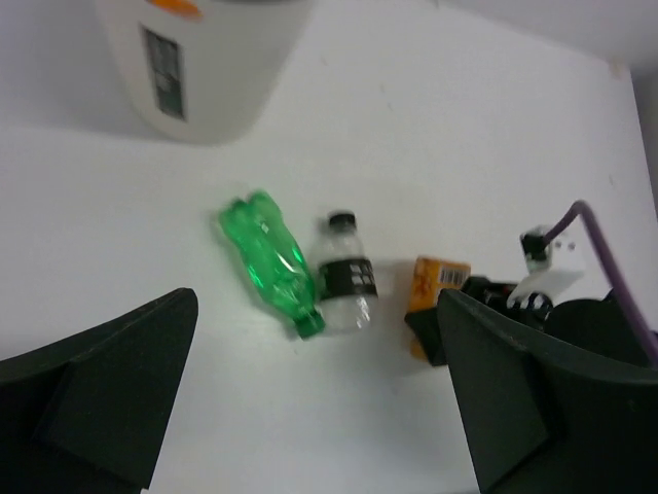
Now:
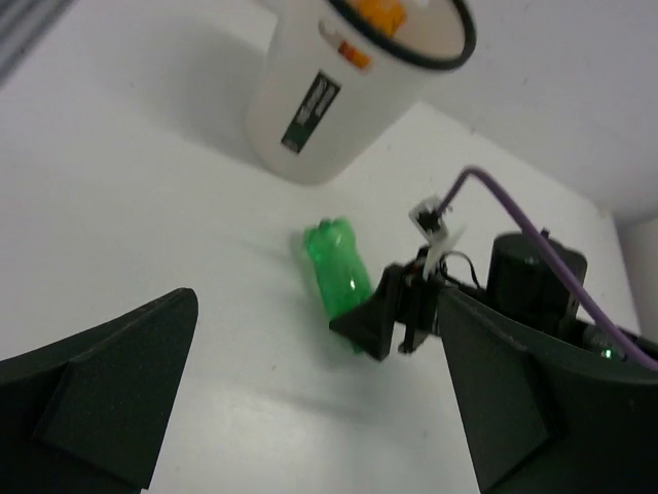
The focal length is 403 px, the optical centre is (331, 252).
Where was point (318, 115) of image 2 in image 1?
[176, 79]
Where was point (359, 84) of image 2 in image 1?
[200, 35]
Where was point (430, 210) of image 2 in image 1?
moved
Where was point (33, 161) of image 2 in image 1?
out of view
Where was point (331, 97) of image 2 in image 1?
[174, 56]
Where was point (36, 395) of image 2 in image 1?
on the gripper
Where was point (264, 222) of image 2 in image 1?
[176, 207]
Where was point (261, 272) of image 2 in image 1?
[182, 268]
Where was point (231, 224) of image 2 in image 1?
[136, 221]
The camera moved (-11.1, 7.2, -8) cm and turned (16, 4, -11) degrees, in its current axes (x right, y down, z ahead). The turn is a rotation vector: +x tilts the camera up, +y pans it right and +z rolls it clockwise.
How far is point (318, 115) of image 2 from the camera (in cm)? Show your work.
In image 1: (176, 79)
Lens distortion: small
Without the rotation = (176, 79) rotated by (-16, -4, 11) degrees = (181, 171)
Disparity in x = 181 − 318 = -137 px
Pixels from centre = 181 − 331 = -150 px
Depth = (focal length × move right − pixels from centre × move ahead) ÷ disparity = (403 × (-11.1) − (-150) × (-8)) ÷ (-137) = (-4473.3 − 1200) ÷ (-137) = -5673.3 ÷ (-137) = 41.4 cm
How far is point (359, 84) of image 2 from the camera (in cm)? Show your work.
In image 1: (200, 35)
Lens distortion: small
Without the rotation = (200, 35) rotated by (-16, -4, 11) degrees = (214, 140)
Disparity in x = 214 − 359 = -145 px
Pixels from centre = 214 − 331 = -117 px
Depth = (focal length × move right − pixels from centre × move ahead) ÷ disparity = (403 × (-11.1) − (-117) × (-8)) ÷ (-145) = (-4473.3 − 936) ÷ (-145) = -5409.3 ÷ (-145) = 37.3 cm
